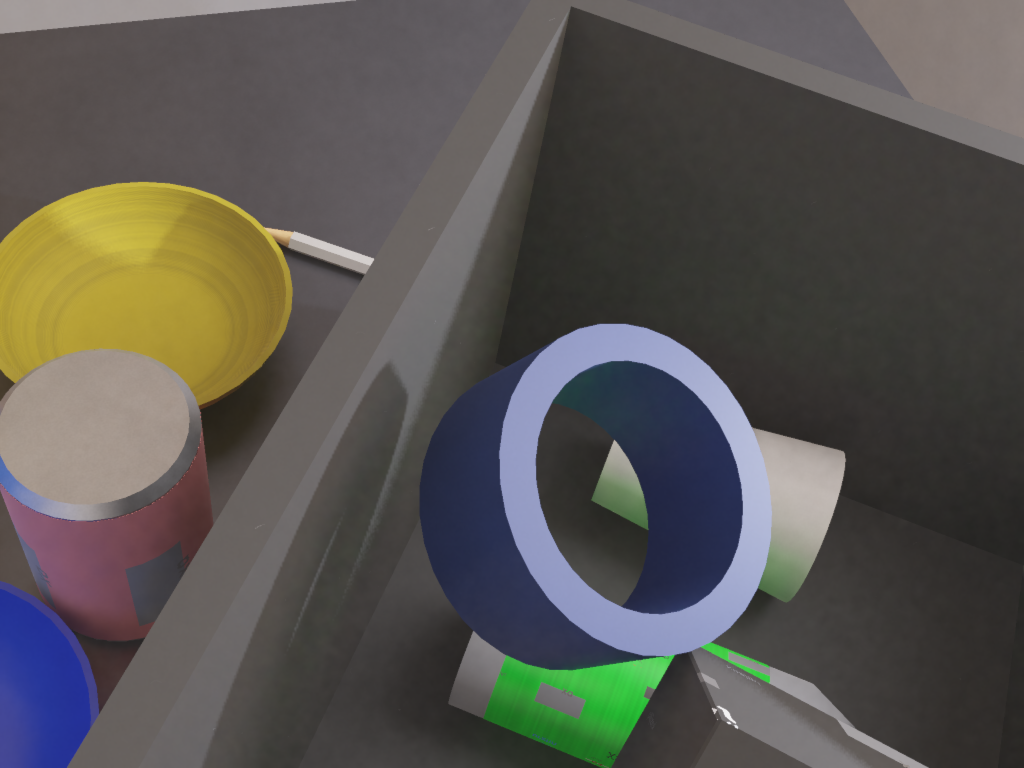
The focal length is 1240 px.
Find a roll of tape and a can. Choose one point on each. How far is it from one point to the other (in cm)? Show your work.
Roll of tape: pixel (674, 468), depth ≈ 41.1 cm
Can: pixel (105, 486), depth ≈ 43.3 cm
Offset across the image ≈ 19.5 cm
Depth offset = 43.3 - 41.1 = 2.2 cm
Distance = √(offset across the image² + depth offset²) = √(19.5² + 2.2²) = 19.6 cm
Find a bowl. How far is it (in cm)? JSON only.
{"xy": [145, 284], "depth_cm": 61.8}
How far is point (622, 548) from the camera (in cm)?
57.0
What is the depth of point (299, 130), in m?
0.700
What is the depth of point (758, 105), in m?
0.450
